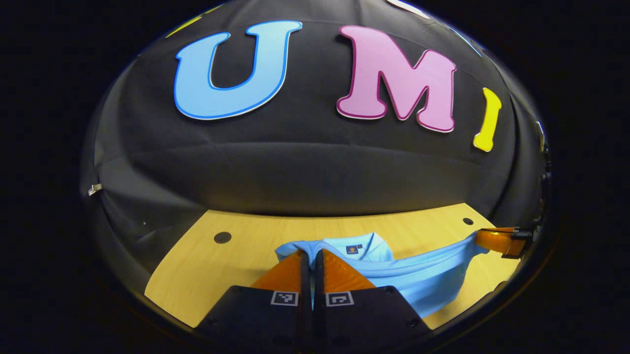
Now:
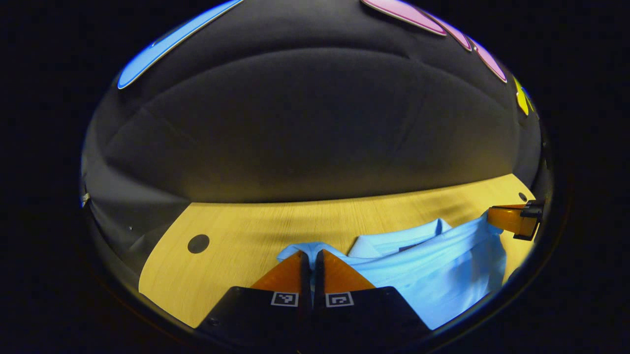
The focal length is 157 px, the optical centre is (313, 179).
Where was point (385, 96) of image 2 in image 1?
[333, 167]
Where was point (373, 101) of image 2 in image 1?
[327, 169]
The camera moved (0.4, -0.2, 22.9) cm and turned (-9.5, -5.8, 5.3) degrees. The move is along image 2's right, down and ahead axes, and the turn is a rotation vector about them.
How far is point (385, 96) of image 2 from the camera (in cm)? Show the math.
In image 1: (333, 167)
Lens distortion: too large to triangulate
Depth by eye ≈ 13.2 cm
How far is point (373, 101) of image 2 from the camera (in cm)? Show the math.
In image 1: (327, 169)
Lens distortion: too large to triangulate
Depth by eye ≈ 13.7 cm
